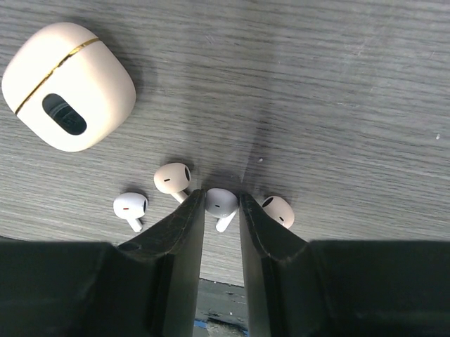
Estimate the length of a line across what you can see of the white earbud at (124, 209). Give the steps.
Physical size ≈ 1.7 cm
Endpoints: (113, 207), (143, 214)
Apparent size = √((143 - 113)² + (214 - 207)²) = 31 px
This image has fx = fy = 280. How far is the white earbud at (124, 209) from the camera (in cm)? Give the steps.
Depth = focal length · physical size / apparent size = 280 · 1.7 / 31 = 15.4 cm
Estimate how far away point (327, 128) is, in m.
0.121
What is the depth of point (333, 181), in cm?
13.5
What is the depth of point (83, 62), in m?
0.101
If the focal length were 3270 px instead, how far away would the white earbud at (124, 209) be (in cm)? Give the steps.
Depth = focal length · physical size / apparent size = 3270 · 1.7 / 31 = 179.3 cm
